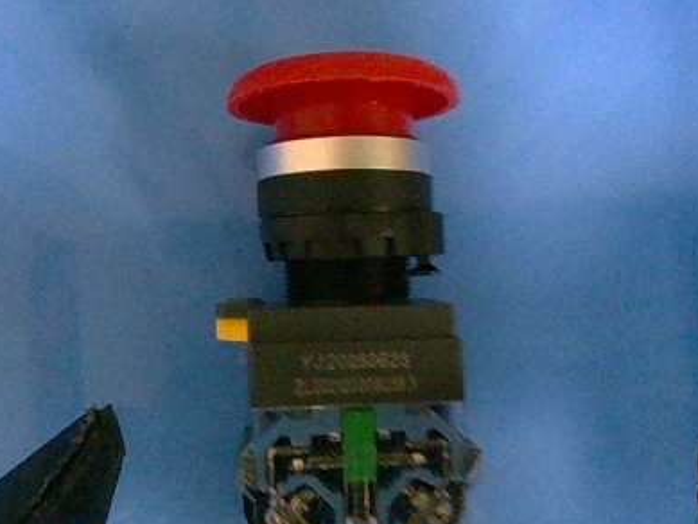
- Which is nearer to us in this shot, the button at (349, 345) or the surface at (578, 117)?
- the button at (349, 345)
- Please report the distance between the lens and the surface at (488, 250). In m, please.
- 0.145 meters
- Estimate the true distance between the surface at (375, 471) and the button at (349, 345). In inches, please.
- 0.8 inches
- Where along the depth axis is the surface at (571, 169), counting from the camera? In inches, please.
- 5.8 inches
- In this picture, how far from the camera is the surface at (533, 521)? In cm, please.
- 14.2 centimeters
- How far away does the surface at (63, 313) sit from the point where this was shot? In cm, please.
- 13.7 centimeters
